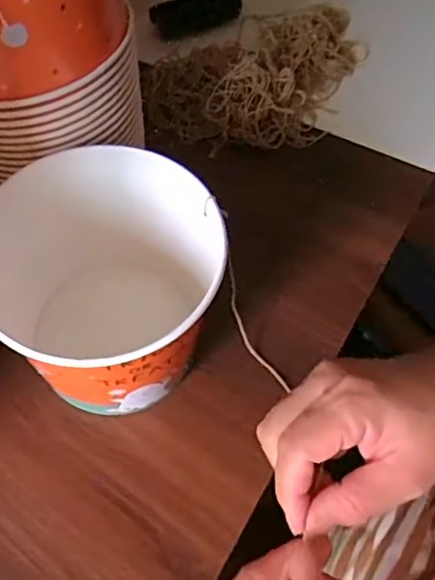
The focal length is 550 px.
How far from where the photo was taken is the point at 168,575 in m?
0.37

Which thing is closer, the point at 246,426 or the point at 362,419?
the point at 362,419

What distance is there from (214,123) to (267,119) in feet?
0.18

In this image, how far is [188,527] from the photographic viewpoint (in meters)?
0.39

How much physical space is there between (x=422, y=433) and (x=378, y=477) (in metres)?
0.03

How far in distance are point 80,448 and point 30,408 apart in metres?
0.05

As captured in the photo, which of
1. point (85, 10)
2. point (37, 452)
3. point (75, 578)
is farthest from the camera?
point (37, 452)

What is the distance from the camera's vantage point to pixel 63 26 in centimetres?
31.9

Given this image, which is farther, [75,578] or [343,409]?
[75,578]

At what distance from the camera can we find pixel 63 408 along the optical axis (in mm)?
419

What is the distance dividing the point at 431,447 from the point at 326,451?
0.162 feet

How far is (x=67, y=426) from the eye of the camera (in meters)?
0.41

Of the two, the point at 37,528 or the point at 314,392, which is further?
the point at 37,528

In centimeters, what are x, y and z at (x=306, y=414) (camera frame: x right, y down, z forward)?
(4.1, 6.0, 29.1)

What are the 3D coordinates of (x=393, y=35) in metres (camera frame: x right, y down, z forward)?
(0.270, -0.401, 0.876)

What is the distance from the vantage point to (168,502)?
394mm

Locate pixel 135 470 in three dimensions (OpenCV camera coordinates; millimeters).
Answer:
(-61, 126, 404)

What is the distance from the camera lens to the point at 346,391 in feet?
0.92

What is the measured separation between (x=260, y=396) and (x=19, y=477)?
186 mm

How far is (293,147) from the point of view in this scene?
0.56 m

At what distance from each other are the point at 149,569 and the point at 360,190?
1.240ft

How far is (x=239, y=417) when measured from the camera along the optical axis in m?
0.42

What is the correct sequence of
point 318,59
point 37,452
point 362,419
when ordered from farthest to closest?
point 318,59 → point 37,452 → point 362,419
